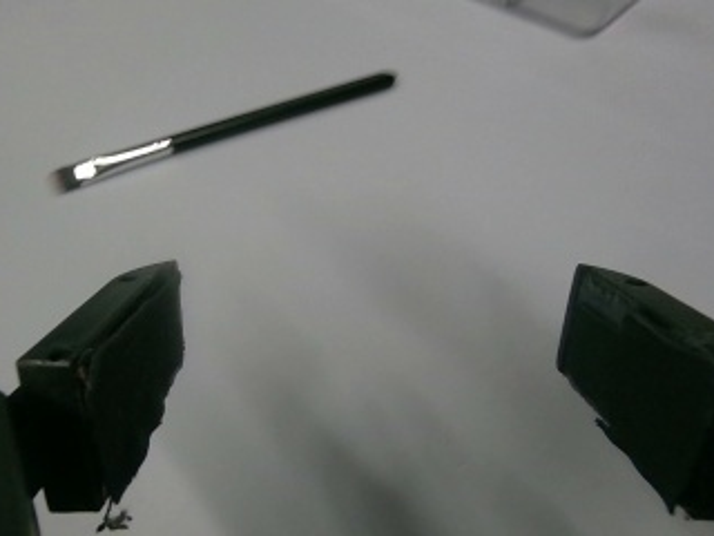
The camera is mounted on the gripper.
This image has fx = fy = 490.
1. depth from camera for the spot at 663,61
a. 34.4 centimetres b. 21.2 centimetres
b
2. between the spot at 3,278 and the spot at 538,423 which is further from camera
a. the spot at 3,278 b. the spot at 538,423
a
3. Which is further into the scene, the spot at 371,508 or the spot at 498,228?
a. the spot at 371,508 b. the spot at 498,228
b
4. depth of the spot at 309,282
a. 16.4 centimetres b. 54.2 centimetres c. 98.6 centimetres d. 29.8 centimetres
a
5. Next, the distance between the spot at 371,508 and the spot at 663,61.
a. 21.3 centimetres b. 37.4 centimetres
a
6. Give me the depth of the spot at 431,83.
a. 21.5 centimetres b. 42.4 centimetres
a
